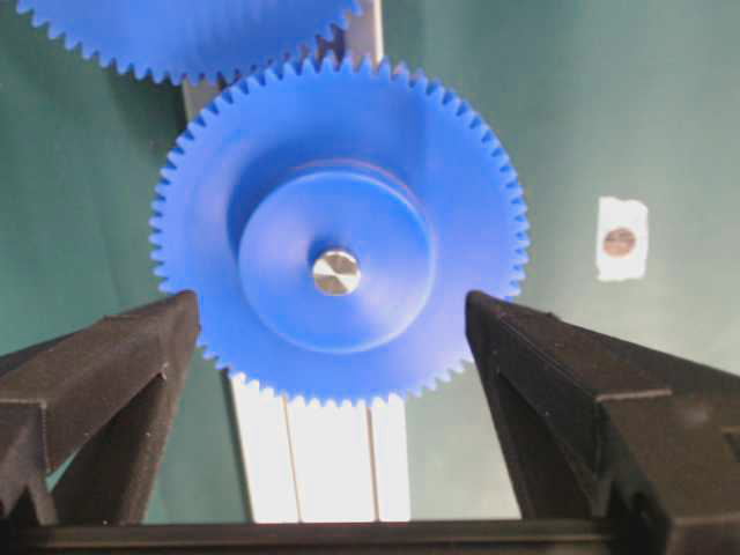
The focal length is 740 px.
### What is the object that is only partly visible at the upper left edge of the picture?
It is a blue toothed gear.

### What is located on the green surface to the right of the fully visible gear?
A small white patch with a brownish round mark is located to the right of the gear.

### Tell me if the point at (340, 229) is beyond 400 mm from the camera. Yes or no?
No

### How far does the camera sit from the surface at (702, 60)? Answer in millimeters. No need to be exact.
242

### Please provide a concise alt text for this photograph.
A close-up view from above shows blue gears on a green surface, with dark gripper fingers in the foreground.

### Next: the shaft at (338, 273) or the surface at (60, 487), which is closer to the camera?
surface at (60, 487)

